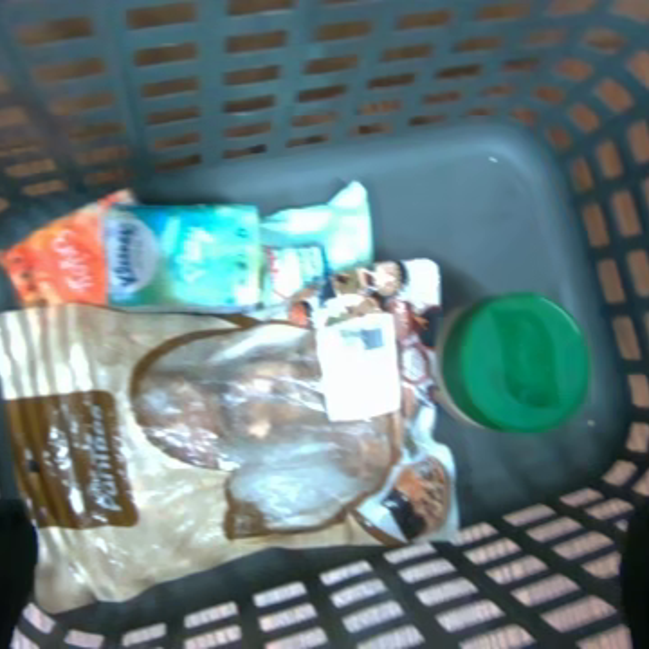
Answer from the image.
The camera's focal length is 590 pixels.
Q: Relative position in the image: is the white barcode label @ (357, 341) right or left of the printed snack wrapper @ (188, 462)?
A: right
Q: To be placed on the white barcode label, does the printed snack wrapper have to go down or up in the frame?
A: up
